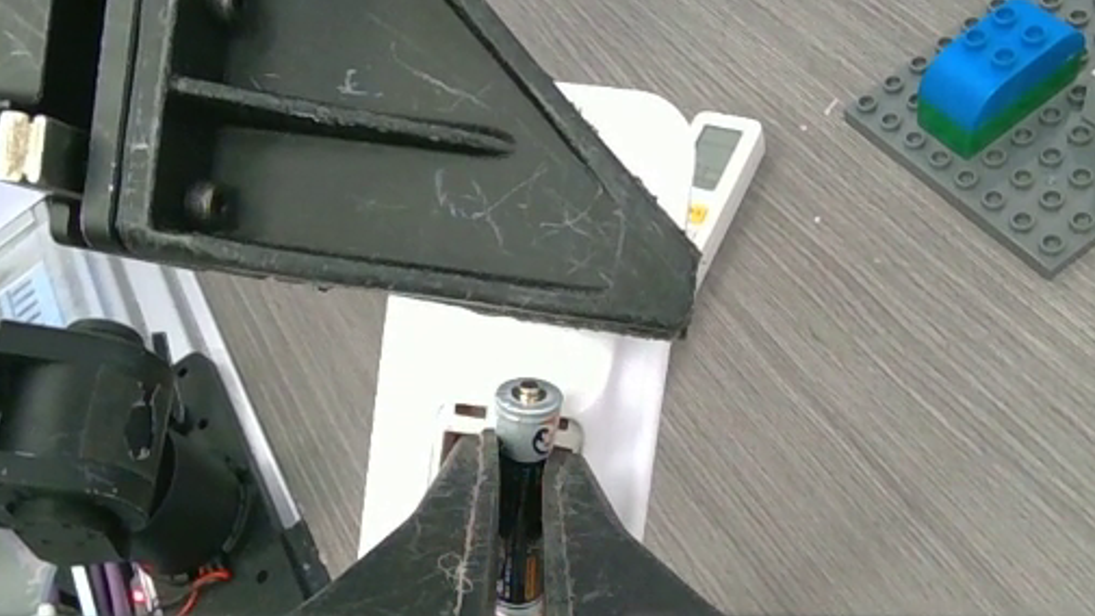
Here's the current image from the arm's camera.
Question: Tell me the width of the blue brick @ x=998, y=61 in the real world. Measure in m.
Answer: 0.037 metres

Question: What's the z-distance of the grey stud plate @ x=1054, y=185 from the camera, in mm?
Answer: 402 millimetres

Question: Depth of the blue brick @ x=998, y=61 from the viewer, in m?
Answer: 0.391 metres

